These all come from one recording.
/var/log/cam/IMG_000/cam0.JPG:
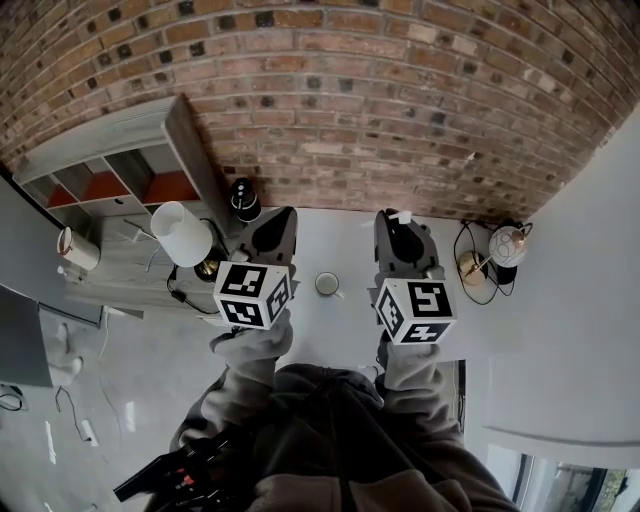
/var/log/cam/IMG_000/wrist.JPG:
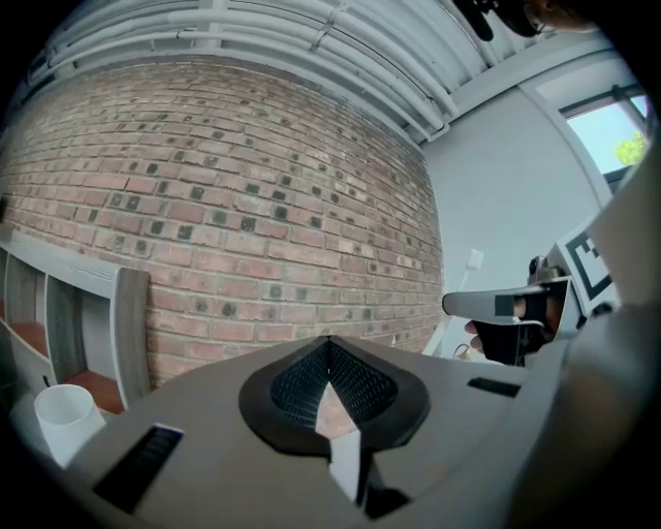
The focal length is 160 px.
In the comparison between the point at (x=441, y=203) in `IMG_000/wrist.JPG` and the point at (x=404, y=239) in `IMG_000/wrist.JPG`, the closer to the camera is the point at (x=404, y=239) in `IMG_000/wrist.JPG`.
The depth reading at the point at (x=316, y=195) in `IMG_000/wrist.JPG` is 52.0cm.
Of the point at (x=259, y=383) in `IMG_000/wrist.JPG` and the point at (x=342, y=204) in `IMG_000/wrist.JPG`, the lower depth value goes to the point at (x=259, y=383) in `IMG_000/wrist.JPG`.
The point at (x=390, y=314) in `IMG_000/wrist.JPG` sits 61.5cm from the camera.
